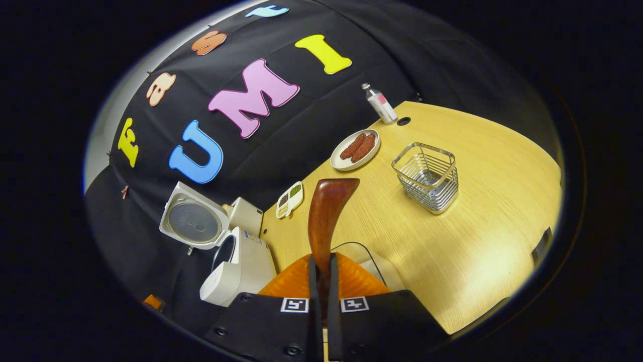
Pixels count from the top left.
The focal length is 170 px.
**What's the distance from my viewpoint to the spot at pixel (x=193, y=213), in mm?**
397mm.

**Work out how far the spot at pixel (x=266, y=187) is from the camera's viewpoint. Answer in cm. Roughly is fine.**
81cm.

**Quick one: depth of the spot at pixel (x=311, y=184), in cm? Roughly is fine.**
63cm.

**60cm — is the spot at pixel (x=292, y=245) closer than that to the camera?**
Yes.

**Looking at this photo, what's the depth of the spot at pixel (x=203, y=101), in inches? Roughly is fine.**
20in.

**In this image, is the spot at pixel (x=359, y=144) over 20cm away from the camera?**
Yes.

